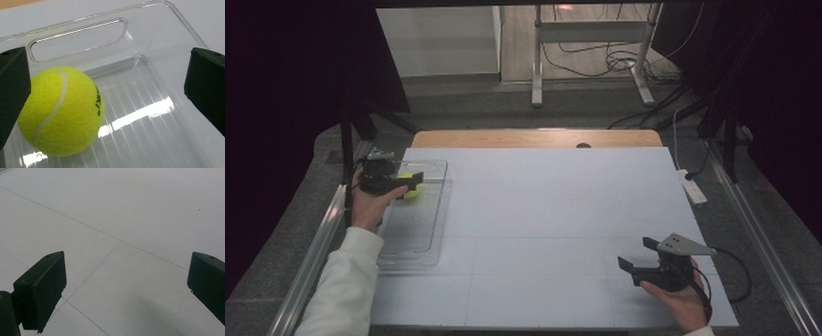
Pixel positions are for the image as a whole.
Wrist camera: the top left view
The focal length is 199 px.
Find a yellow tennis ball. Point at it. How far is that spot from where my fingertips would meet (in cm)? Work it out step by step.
Where the fingertips would meet: at (103, 67), depth ≈ 10.8 cm
Yellow tennis ball: at (61, 110), depth ≈ 13.0 cm
Ahead = object depth - fingertip depth = 13.0 - 10.8 = 2.2 cm
Right of the fingertips ≈ -2.6 cm
Down from the fingertips ≈ 2.8 cm
Distance = √(ahead² + right² + down²) = √(2.2² + (-2.6)² + 2.8²) = 4.4 cm
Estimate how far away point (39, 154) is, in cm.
17.4
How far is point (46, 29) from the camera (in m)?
0.152
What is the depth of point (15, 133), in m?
0.180
